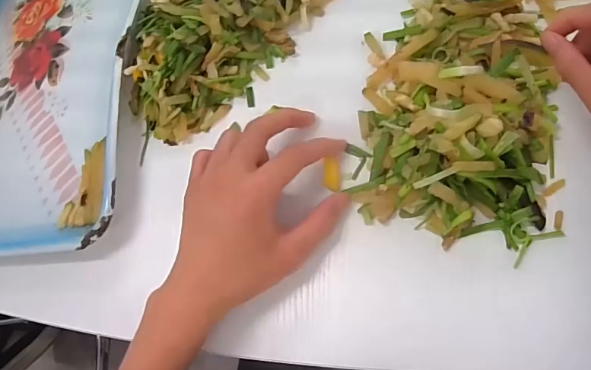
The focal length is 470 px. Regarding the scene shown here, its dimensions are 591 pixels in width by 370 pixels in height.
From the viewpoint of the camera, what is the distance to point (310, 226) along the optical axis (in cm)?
29.3

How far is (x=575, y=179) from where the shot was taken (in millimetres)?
276

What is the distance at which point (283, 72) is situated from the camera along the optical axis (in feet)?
1.195

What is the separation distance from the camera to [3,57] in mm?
497

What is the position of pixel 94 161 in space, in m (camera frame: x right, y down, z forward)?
(-0.177, -0.023, 0.382)

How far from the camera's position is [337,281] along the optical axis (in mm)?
299

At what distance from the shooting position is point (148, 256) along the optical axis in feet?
1.132

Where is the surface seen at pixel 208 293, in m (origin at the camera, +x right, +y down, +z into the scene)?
(-0.053, 0.064, 0.274)

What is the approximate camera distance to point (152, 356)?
269 millimetres

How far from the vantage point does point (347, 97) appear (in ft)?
1.101

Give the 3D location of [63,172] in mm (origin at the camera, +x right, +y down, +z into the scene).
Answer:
(-215, -16, 394)

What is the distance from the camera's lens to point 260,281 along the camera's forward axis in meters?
0.281
